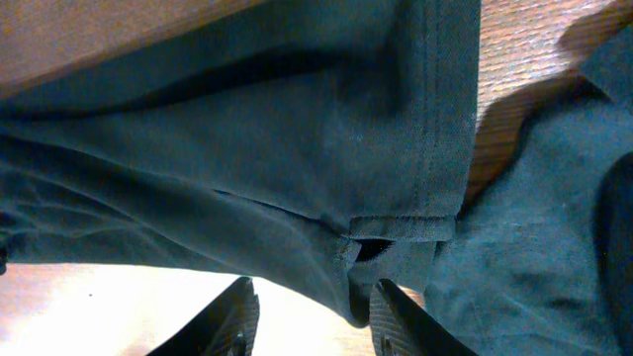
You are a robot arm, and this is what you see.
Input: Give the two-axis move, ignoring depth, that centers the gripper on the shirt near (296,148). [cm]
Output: left: 0.9 and up: 1.7
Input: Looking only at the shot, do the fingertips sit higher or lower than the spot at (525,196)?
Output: lower
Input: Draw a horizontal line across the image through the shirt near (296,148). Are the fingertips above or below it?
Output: below
